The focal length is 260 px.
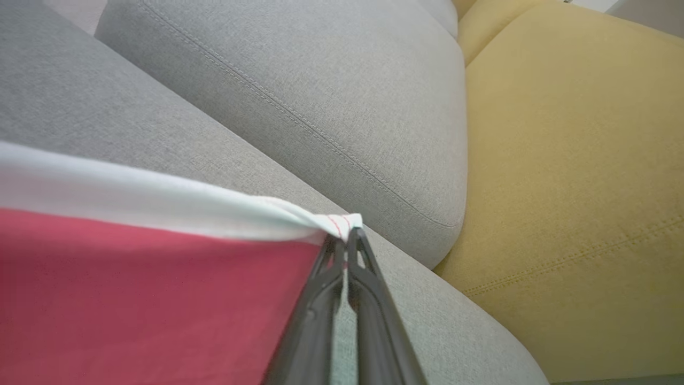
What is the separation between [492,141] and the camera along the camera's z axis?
1.775 feet

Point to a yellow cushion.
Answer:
[576, 187]

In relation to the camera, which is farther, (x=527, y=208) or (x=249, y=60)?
(x=527, y=208)

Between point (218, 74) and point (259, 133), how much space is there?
0.078m

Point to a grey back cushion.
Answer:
(331, 91)

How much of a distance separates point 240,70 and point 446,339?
341 mm

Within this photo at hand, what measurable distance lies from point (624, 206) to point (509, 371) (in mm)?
215

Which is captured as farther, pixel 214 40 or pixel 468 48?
pixel 468 48

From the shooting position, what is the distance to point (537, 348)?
0.362 metres

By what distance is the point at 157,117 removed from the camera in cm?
18.0

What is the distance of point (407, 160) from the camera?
36.1cm

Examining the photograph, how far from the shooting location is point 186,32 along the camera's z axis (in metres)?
0.288

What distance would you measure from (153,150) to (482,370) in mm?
284

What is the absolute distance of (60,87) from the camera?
0.148 m

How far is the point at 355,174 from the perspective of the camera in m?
0.325

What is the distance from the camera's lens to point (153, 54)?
0.287 metres

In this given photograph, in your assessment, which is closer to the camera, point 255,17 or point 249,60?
point 249,60

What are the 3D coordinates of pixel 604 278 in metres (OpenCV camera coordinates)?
(0.285, 0.070, 0.275)

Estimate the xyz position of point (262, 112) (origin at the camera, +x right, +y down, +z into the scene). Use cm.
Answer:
(-9.2, -11.8, 30.6)
